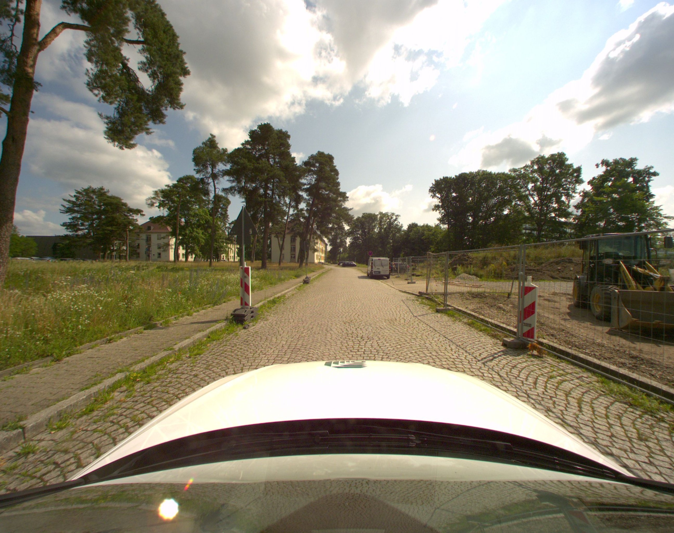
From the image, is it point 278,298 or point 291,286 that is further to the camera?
point 291,286

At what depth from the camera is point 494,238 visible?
6632 cm

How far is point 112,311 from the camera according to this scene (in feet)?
17.0

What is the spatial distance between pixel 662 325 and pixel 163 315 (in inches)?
442

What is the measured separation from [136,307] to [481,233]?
7240 cm

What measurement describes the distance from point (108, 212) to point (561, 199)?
303 feet

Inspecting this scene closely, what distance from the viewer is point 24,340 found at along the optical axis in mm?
3776

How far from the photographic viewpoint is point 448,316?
744 cm

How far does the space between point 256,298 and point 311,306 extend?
103 inches

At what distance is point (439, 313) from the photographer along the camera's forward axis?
25.7ft

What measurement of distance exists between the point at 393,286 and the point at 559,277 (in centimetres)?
1483

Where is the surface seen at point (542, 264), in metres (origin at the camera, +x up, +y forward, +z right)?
(0.06, 22.82, 18.14)

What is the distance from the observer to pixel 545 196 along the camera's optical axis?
55.4 metres

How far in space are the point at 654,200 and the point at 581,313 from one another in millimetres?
55078

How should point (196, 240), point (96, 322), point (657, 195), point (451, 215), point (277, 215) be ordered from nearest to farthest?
point (96, 322)
point (277, 215)
point (657, 195)
point (196, 240)
point (451, 215)

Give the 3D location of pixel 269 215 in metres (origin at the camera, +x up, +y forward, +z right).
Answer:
(5.72, 29.61, -8.52)

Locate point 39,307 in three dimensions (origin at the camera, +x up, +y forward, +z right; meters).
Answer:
(-0.71, 4.26, -5.10)

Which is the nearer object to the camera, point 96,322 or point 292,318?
point 96,322

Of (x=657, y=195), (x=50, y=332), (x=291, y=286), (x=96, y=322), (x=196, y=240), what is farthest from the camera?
(x=196, y=240)

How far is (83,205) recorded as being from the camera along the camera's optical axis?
216 feet

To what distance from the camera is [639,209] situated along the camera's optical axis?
41827 mm

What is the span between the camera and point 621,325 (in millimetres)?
5938

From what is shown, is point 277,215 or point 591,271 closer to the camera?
point 591,271
